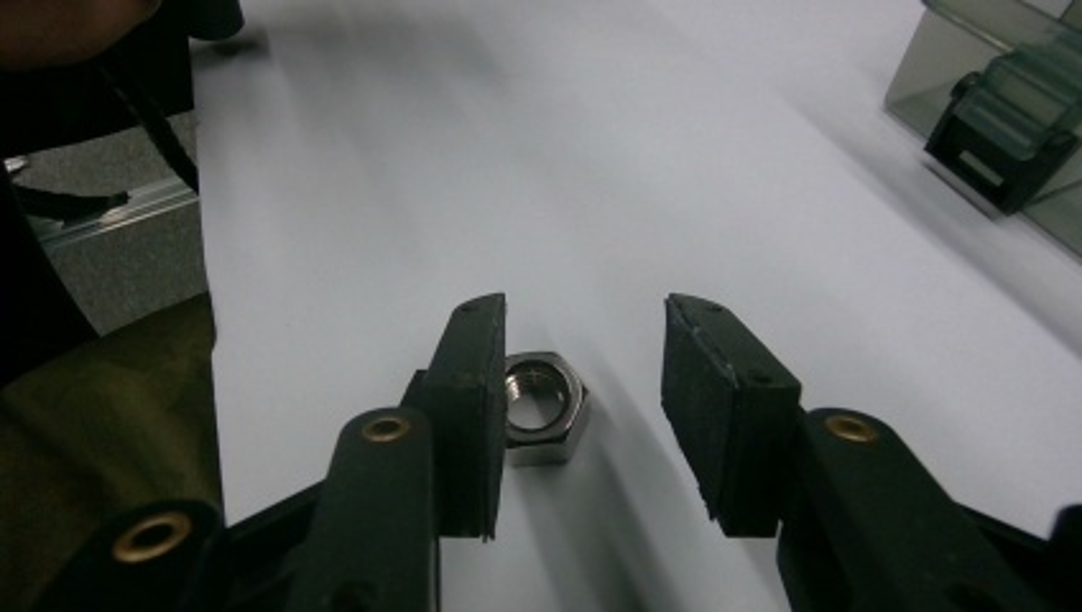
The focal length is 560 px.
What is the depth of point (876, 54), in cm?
18.3
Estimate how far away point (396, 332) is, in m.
0.139
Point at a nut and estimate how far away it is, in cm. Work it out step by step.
Position in the image: (539, 376)
Edges: (547, 353), (547, 462)
Span in the image = 462 - 353 = 109 px
Actual span: about 2.2 cm
Distance from the camera = focal length * actual span / span in the image = 560 * 2.2 / 109 = 11.3 cm
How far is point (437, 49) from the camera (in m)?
0.208
